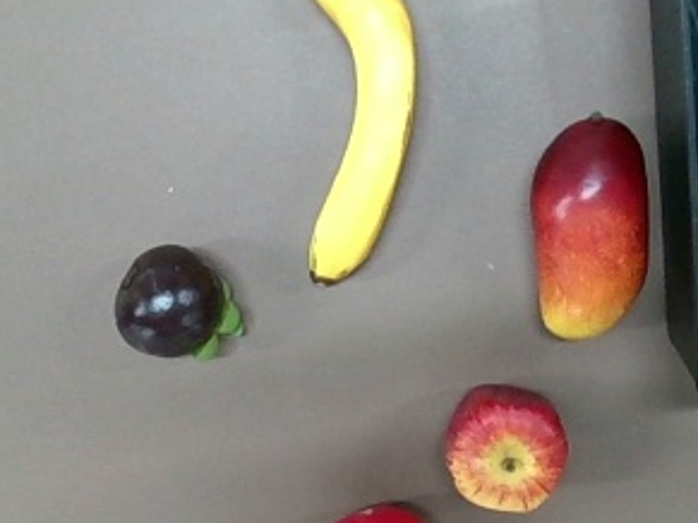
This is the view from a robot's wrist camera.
The camera sees the spot at column 149, row 339 at a depth of 51.7 cm.
The camera sees the spot at column 543, row 286 at a depth of 50.7 cm.
The camera sees the spot at column 241, row 202 at a depth of 55.2 cm.
The camera sees the spot at column 420, row 375 at a depth of 55.6 cm.
